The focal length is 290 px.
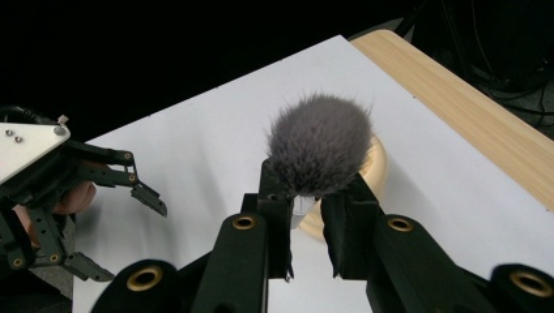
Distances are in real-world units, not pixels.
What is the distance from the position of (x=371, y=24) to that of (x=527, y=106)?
29.03 inches

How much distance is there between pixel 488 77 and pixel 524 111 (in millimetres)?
206

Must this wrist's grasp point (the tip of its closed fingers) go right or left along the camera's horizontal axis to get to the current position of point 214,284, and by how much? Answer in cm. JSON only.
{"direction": "left", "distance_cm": 2.0}

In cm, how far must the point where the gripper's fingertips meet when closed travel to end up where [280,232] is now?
3.9

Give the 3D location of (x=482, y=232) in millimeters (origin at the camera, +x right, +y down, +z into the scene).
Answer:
(208, 77, 285)

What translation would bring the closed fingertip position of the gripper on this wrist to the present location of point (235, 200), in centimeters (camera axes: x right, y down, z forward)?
(-6.1, 4.9, 25.0)

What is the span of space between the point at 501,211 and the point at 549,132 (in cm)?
116.6

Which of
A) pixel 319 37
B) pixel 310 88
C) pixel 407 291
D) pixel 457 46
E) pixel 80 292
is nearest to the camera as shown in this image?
pixel 407 291

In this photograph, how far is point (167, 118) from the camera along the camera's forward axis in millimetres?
476

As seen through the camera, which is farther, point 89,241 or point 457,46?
point 457,46

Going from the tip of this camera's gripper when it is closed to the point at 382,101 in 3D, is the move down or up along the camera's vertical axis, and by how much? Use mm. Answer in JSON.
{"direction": "up", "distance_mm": 87}

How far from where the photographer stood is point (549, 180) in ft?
1.072

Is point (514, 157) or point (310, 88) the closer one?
point (514, 157)

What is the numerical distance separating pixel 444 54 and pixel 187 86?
3.970 ft

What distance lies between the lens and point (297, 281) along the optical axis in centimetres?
29.1

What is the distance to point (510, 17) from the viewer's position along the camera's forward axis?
105.7cm

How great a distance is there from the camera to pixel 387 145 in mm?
368

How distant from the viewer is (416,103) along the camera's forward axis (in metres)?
0.400

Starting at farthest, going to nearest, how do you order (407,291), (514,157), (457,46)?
(457,46) → (514,157) → (407,291)

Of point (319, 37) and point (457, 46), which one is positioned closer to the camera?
point (319, 37)

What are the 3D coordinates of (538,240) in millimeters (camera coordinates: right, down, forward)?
(252, 81, 272)

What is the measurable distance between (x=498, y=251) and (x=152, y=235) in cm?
38.0

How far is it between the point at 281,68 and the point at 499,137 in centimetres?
33.9

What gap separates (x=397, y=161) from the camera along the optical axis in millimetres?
352

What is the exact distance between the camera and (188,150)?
42.7 cm

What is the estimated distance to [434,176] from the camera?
33.1cm

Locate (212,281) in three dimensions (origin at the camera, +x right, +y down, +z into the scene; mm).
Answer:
(-12, 23, 53)
